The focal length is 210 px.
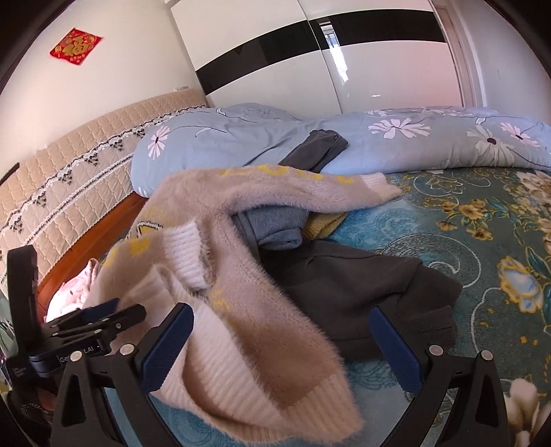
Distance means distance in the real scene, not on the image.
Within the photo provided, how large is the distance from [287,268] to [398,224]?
17.3 centimetres

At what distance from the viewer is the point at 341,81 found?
45.21 inches

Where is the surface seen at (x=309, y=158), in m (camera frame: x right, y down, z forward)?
(0.067, -0.178, 0.430)

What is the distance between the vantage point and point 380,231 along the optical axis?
272mm

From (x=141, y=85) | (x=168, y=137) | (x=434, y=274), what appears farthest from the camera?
(x=141, y=85)

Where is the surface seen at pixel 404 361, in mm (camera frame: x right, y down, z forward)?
(51, 50, 64)

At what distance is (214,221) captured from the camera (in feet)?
0.798

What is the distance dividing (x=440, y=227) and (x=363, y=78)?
1.475 m

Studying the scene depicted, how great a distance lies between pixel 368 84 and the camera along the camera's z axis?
110.1 cm

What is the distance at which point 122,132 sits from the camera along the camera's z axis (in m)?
0.755

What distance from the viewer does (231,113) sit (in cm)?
82.5

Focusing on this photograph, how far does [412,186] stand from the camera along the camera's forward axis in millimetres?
329

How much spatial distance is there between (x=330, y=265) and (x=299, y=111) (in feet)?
5.062

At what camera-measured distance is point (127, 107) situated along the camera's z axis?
0.784m

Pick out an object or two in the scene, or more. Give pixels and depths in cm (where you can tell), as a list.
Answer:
- long light-blue flowered pillow (396,141): 39.8 cm
- teal floral cover (465,234)
- quilted headboard (69,179)
- dark grey garment (362,292): 18.2 cm
- sweater (241,282)

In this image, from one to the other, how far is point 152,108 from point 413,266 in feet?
4.628

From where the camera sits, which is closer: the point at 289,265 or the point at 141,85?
the point at 289,265

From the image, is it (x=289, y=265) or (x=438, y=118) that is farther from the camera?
(x=438, y=118)
